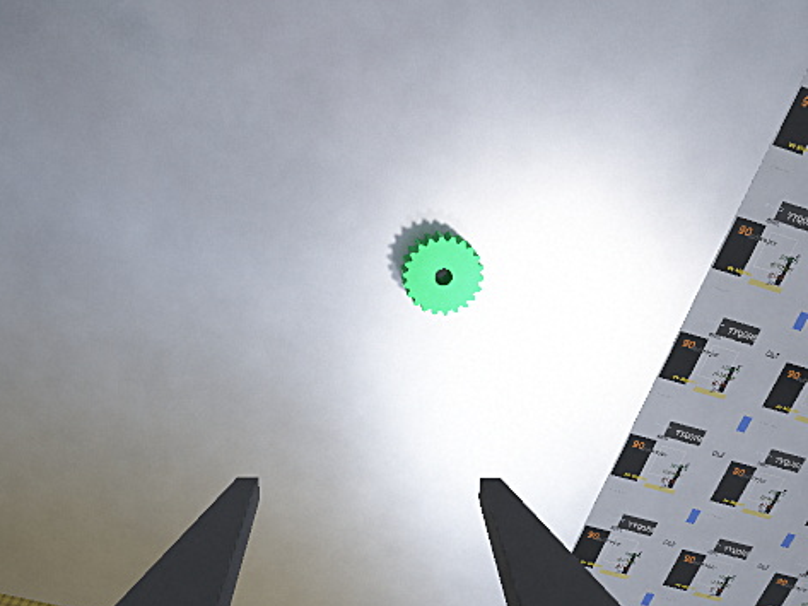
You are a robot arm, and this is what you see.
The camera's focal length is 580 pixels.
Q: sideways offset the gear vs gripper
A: Right: 4.9 cm
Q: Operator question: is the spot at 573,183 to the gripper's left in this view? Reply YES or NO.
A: NO
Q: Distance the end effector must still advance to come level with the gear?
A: 22.8 cm
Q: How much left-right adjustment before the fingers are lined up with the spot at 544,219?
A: Right: 10.7 cm
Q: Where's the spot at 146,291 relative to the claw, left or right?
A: Left
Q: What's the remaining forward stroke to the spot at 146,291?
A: 24.3 cm
